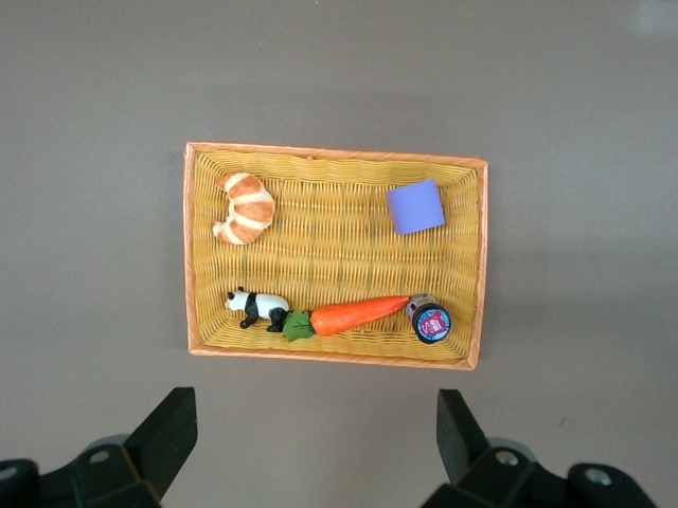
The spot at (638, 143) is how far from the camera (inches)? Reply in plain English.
Depth: 23.2 in.

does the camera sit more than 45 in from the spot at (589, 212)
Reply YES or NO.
NO.

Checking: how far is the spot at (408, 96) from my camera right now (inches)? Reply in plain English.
About 22.9 in.

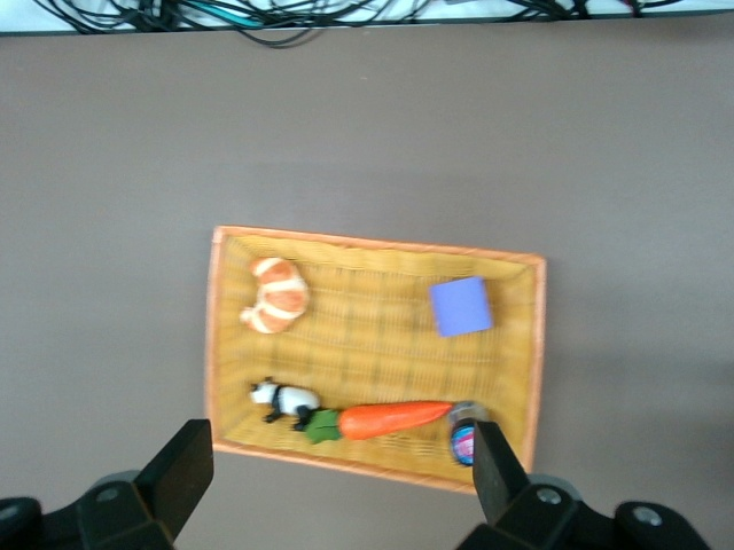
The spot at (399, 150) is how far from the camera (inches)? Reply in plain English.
Depth: 22.7 in.

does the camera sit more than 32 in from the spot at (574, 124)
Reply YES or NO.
NO.

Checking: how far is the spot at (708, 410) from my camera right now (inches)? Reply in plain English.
About 21.1 in.

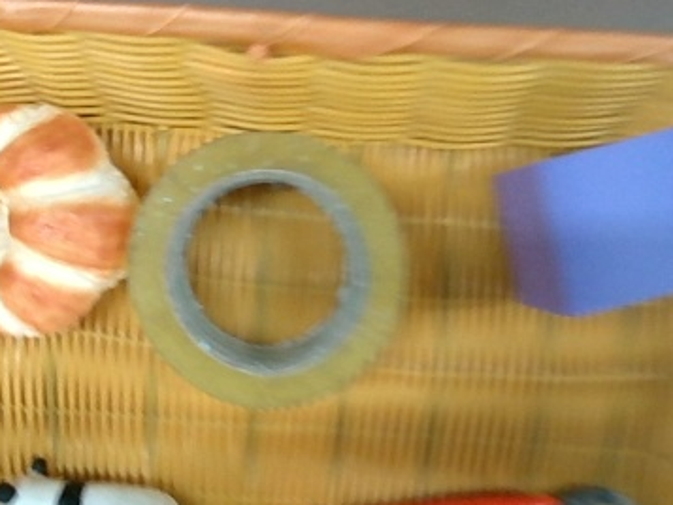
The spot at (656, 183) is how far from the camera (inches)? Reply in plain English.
Depth: 11.1 in.

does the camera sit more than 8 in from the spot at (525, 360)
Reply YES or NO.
YES.

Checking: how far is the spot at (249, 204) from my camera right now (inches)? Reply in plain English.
About 13.5 in.

